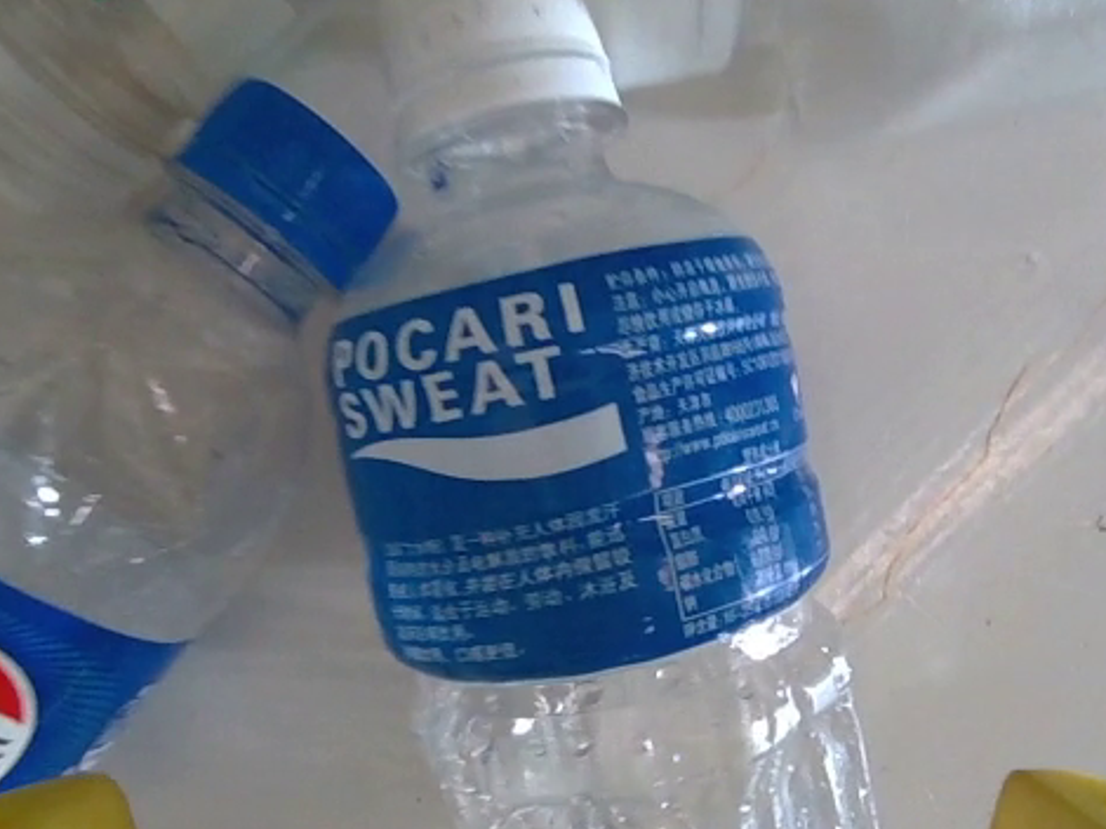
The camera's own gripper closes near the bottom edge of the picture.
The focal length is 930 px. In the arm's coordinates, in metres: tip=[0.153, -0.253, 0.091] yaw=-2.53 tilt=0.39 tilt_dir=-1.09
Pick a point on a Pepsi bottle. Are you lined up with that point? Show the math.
Pepsi bottle: pixel (3, 552)
Spot straight below the gripper: (537, 644)
Offset right in the picture: about -0.065 m
Offset up in the picture: about 0.026 m
Picture right, in the arm's axes = (cos(yaw), sin(yaw)) = (cos(-2.53), sin(-2.53)) = (-0.819, -0.574)
Picture up, in the arm's axes = (-sin(yaw), cos(yaw)) = (0.574, -0.819)
Move = offset right * picture right + offset up * picture up = -0.065 * (-0.819, -0.574) + 0.026 * (0.574, -0.819) = (0.068, 0.016) m
New position = tip + move = (0.153, -0.253) + (0.068, 0.016) = (0.221, -0.237) m
Distance to move = sqrt(0.068^2 + 0.016^2) = 0.070 m
Lined up (within 0.02 m)? 0.070 >= 0.02, so no
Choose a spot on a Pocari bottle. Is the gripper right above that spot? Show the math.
Pocari bottle: pixel (580, 476)
Spot straight below the gripper: (537, 644)
Offset right in the picture: about 0.004 m
Offset up in the picture: about 0.034 m
Picture right, in the arm's axes = (cos(yaw), sin(yaw)) = (cos(-2.53), sin(-2.53)) = (-0.819, -0.574)
Picture up, in the arm's axes = (-sin(yaw), cos(yaw)) = (0.574, -0.819)
Move = offset right * picture right + offset up * picture up = 0.004 * (-0.819, -0.574) + 0.034 * (0.574, -0.819) = (0.016, -0.030) m
New position = tip + move = (0.153, -0.253) + (0.016, -0.030) = (0.169, -0.283) m
Distance to move = sqrt(0.016^2 + (-0.030)^2) = 0.034 m
Lined up (within 0.02 m)? 0.034 >= 0.02, so no
